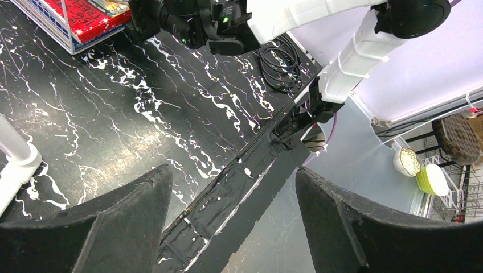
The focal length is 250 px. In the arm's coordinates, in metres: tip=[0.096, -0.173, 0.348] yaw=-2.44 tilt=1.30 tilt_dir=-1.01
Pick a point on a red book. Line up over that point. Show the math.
Red book: pixel (96, 15)
Spot straight below the gripper: (145, 213)
Gap right in the picture ≈ -0.140 m
Gap up in the picture ≈ 0.322 m
Picture right, in the arm's axes = (cos(yaw), sin(yaw)) = (cos(-2.44), sin(-2.44)) = (-0.764, -0.645)
Picture up, in the arm's axes = (-sin(yaw), cos(yaw)) = (0.645, -0.764)
Move = gap right · picture right + gap up · picture up = -0.140 · (-0.764, -0.645) + 0.322 · (0.645, -0.764) = (0.315, -0.156) m
Goal = tip + move = (0.096, -0.173) + (0.315, -0.156) = (0.411, -0.329) m
Length of the move = √(0.315² + (-0.156)²) = 0.352 m
Lined up already (within 0.02 m)? 0.352 ≥ 0.02, so no
